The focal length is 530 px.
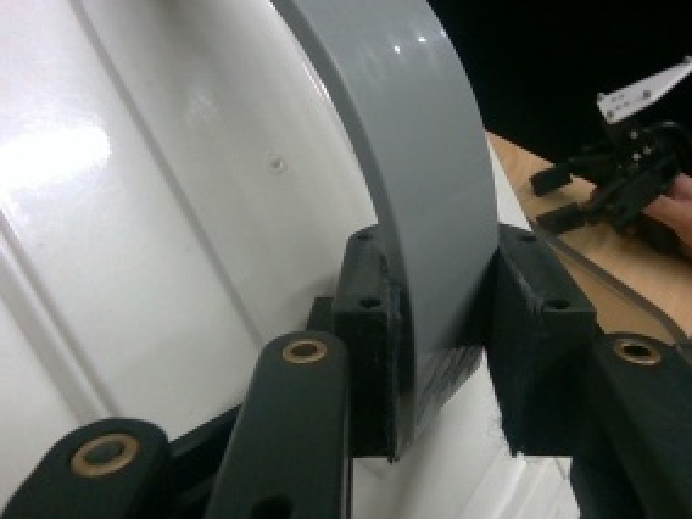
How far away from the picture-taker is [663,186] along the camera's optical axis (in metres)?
0.439

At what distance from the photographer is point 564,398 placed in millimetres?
77

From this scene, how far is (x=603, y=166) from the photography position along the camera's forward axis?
19.54 inches

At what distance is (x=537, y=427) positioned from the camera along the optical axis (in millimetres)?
79

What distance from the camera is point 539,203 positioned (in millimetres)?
547

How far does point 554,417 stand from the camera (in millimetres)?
78

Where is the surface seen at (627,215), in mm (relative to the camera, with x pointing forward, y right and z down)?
(443, 247, -39)

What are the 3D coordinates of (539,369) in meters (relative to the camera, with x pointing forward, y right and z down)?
(0.076, 0.029, 0.016)

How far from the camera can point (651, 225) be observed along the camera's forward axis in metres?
0.497

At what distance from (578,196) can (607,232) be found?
0.059m

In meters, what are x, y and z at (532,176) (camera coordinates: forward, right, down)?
(0.553, 0.201, -0.089)

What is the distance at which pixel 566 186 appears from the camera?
0.572 m

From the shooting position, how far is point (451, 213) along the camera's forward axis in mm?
87
